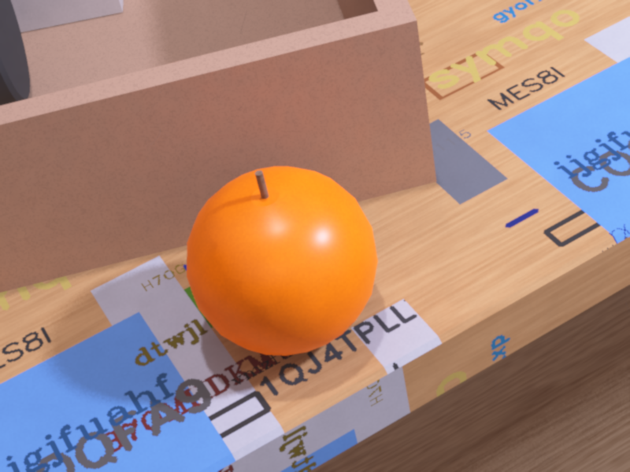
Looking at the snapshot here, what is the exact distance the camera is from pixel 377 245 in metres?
0.432

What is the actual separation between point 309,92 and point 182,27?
0.526ft

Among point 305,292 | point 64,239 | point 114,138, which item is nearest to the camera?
point 305,292

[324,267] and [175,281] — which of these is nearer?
[324,267]

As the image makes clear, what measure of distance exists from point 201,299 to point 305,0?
21.9cm

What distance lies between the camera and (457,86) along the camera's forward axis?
1.610 feet

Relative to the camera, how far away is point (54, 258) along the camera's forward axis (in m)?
0.440

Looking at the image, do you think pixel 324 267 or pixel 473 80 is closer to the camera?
pixel 324 267

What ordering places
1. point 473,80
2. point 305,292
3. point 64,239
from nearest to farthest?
point 305,292 → point 64,239 → point 473,80

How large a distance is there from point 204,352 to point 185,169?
0.220 feet

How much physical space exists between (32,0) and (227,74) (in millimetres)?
199

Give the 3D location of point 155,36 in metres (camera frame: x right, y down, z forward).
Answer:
(-0.075, -0.094, 0.549)

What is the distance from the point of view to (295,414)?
0.383m

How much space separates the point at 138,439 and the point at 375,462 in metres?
0.762

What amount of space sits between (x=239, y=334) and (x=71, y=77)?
211 millimetres

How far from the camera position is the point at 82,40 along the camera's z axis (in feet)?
1.828

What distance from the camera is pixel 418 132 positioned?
0.433 metres

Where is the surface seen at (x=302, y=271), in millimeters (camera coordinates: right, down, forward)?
(-4, 11, 361)

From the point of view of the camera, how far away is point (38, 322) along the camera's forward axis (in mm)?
432

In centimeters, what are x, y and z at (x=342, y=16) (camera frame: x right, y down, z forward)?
(1.2, -10.1, 53.6)

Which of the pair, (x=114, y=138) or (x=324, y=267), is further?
(x=114, y=138)

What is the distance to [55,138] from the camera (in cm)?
40.4

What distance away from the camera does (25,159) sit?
1.336 ft
